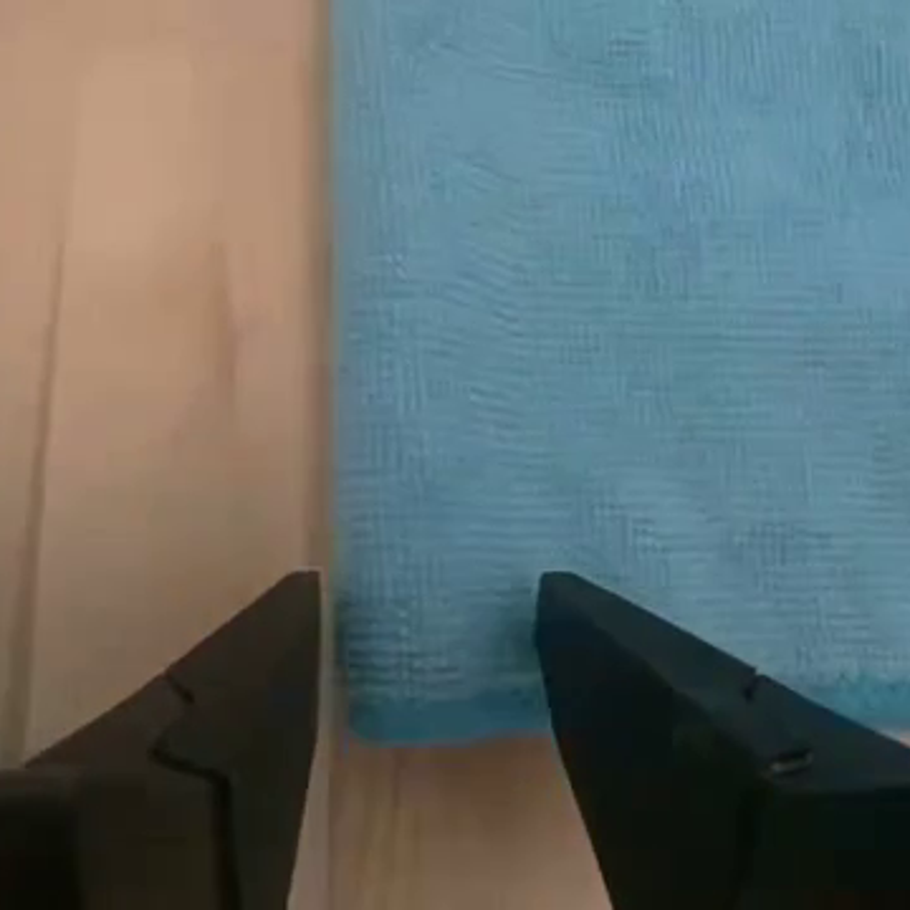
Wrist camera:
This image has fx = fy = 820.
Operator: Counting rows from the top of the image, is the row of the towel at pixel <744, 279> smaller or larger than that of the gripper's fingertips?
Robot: smaller
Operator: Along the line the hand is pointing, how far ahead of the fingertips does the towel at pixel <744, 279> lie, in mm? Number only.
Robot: 32
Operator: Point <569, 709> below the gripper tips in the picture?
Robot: yes
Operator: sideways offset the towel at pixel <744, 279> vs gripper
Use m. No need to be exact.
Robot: 0.05 to the right
